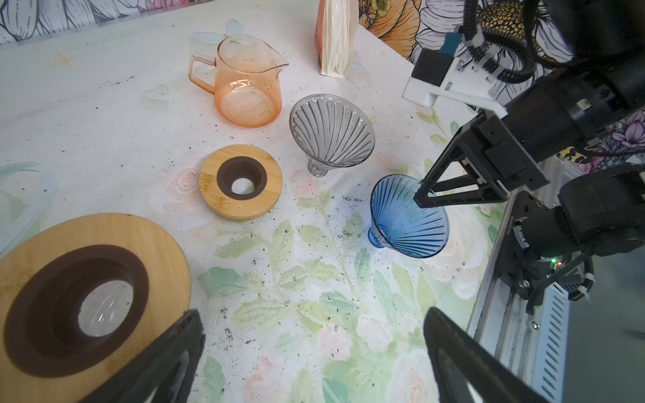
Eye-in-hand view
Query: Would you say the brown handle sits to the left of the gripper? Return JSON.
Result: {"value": true}
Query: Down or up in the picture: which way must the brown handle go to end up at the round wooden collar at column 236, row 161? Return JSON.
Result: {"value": "down"}
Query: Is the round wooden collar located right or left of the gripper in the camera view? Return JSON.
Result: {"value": "left"}
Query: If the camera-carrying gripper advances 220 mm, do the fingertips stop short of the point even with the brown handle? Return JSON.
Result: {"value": true}
